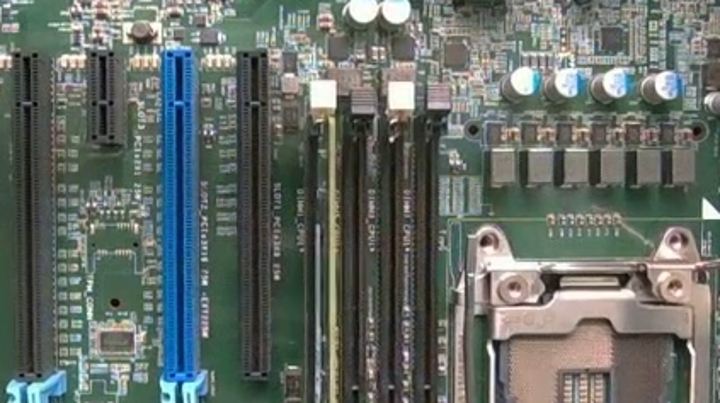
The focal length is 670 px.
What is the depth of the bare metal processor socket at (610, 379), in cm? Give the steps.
Actual size ≈ 6.7 cm
Edge pixels: (487, 384), (708, 376)
Size in the image = sqrt((708 - 487)^2 + (384 - 376)^2) = 221 px
Depth = focal length * actual size / size in the image = 670 * 6.7 / 221 = 20.3 cm
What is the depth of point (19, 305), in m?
0.185
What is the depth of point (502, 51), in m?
0.194
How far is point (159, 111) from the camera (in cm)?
19.2
